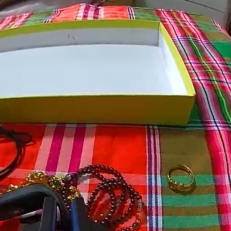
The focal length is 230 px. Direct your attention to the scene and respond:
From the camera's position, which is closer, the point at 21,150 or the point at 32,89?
the point at 21,150

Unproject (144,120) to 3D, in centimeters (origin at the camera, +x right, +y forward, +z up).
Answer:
(2.4, 19.3, -0.4)

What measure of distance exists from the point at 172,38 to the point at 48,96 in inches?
9.00

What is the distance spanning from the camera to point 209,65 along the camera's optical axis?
0.27 m

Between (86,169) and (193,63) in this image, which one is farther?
(193,63)

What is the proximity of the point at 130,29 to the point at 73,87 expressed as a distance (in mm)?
120

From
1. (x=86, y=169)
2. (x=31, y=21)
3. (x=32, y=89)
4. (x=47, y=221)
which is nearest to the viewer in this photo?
(x=47, y=221)

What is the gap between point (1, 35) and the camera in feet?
0.93

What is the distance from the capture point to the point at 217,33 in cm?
35.0

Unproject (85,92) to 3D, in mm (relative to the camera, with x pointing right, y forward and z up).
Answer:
(-29, 224, 23)

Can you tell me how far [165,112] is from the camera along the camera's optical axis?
18.7cm

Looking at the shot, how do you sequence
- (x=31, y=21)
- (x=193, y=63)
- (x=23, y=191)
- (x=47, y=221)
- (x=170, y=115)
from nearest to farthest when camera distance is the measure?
1. (x=47, y=221)
2. (x=23, y=191)
3. (x=170, y=115)
4. (x=193, y=63)
5. (x=31, y=21)

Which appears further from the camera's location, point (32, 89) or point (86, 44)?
point (86, 44)

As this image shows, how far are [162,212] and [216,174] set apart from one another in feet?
0.18

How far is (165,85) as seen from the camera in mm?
235

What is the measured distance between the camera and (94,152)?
6.90 inches

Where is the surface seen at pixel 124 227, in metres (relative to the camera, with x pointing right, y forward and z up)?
(0.008, 0.135, -0.070)

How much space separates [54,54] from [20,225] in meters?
0.21

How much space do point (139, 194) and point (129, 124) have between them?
2.50 inches

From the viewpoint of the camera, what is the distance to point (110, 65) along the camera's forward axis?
258 mm

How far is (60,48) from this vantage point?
0.949ft

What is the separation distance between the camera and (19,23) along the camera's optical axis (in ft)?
1.19

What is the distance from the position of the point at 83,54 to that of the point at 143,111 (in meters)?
0.13
